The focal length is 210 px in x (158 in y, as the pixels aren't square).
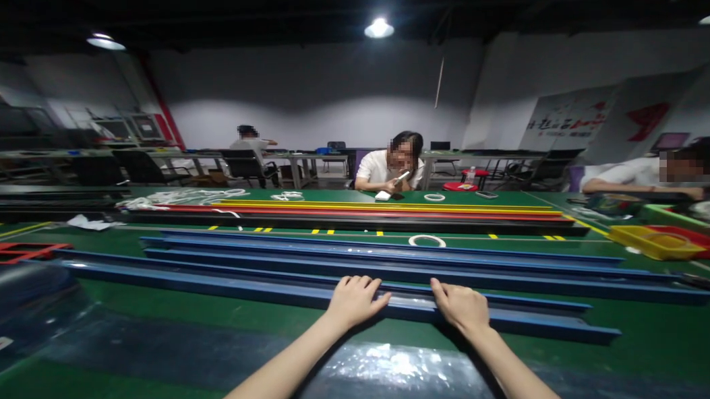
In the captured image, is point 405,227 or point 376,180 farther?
point 376,180

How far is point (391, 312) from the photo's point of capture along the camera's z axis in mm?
359

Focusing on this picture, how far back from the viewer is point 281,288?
43.0 cm

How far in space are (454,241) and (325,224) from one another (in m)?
0.448

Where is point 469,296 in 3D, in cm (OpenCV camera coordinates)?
(18.6, 21.0, 32.9)

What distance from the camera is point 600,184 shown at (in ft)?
3.956

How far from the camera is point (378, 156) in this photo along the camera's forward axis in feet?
4.721

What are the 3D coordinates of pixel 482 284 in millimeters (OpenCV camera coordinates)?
(274, 243, 436)

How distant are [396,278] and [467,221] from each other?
44.9cm

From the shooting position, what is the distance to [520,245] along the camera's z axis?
65.0cm

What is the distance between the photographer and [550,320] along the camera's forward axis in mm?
343

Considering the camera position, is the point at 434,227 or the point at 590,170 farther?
the point at 590,170

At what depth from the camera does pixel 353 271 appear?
509 mm

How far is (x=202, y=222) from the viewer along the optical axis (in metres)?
0.836

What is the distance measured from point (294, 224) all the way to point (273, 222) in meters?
0.081

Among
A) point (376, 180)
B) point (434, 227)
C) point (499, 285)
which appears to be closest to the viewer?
point (499, 285)

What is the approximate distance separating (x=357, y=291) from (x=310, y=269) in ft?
0.645

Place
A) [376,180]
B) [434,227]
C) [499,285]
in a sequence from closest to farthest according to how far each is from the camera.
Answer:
[499,285] < [434,227] < [376,180]

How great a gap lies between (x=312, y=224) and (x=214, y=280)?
39.5cm

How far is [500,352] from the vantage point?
26.2cm

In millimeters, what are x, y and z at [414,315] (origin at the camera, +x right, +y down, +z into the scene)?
(105, 271, 353)

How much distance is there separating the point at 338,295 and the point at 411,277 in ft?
0.657
